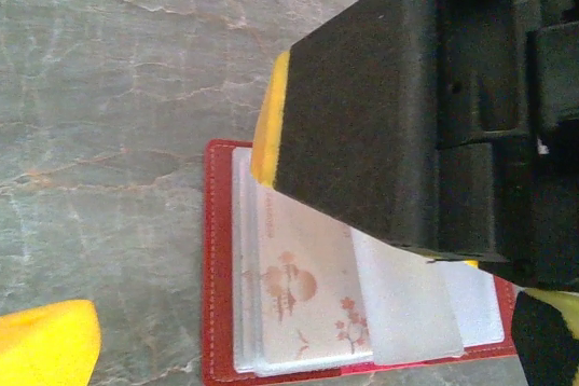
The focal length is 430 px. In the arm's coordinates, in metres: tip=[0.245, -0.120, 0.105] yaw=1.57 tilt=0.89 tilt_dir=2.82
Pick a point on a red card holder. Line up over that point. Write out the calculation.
Red card holder: pixel (220, 376)
Where the gripper would land: (228, 317)
Offset right in the picture ≈ -0.002 m
Offset up in the picture ≈ -0.022 m
Picture right, in the arm's axes = (cos(yaw), sin(yaw)) = (cos(1.57), sin(1.57)) = (0.001, 1.000)
Picture up, in the arm's axes = (-sin(yaw), cos(yaw)) = (-1.000, 0.001)
Move = offset right × picture right + offset up × picture up = -0.002 × (0.001, 1.000) + (-0.022) × (-1.000, 0.001) = (0.022, -0.002) m
New position = tip + move = (0.245, -0.120) + (0.022, -0.002) = (0.267, -0.122) m
Length of the move = √(0.022² + (-0.002)²) = 0.022 m
Lined up before the move (within 0.02 m)? 0.022 ≥ 0.02, so no
